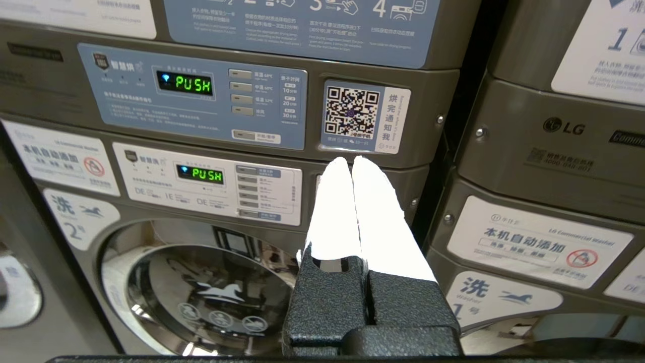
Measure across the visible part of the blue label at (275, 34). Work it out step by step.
Actual span ≈ 28.2 cm
Edge pixels: (171, 34), (432, 34)
Span in the image = 432 - 171 = 261 px
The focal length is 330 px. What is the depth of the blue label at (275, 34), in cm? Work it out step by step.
Distance from the camera = focal length · actual span / span in the image = 330 · 28.2 / 261 = 35.7 cm
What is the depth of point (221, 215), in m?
0.52
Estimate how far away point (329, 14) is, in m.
0.33
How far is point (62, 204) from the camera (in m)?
0.57
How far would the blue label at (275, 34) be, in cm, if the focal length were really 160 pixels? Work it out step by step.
Distance from the camera = focal length · actual span / span in the image = 160 · 28.2 / 261 = 17.3 cm
